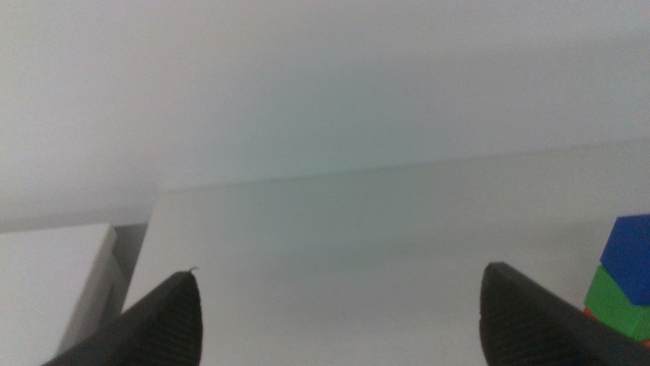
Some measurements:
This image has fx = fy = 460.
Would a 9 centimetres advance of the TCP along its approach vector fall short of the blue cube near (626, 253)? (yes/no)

yes

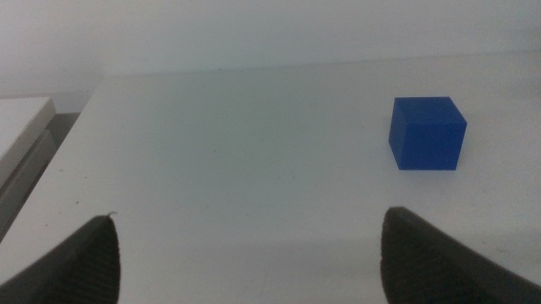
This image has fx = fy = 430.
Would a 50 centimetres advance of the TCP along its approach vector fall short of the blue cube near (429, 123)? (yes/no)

no

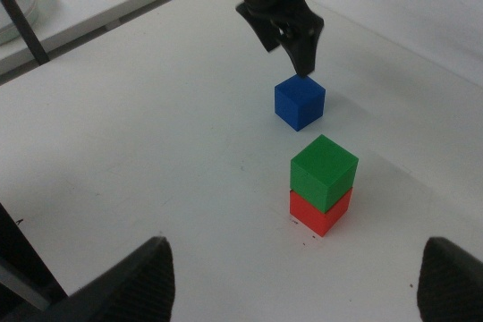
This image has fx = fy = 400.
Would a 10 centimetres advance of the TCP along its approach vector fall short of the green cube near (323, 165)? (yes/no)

yes

